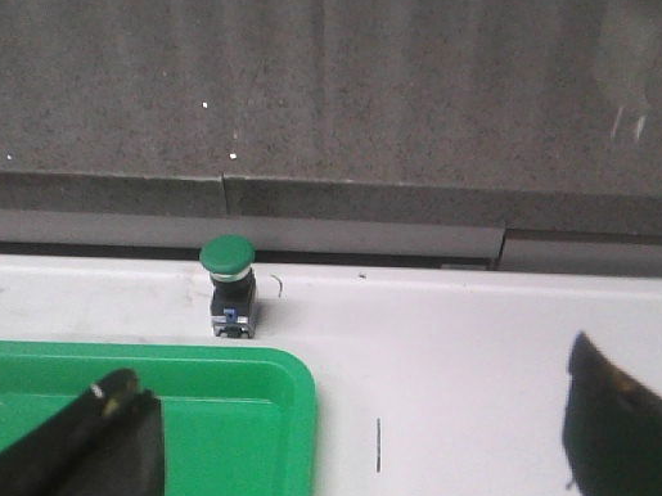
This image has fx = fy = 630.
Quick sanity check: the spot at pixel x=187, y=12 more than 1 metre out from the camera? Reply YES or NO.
NO
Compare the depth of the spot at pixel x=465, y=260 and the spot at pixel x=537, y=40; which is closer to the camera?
the spot at pixel x=465, y=260
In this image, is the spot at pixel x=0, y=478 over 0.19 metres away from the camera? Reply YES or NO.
NO
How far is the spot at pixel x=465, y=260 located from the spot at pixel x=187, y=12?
0.425 metres
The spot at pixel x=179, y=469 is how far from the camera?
0.407 metres
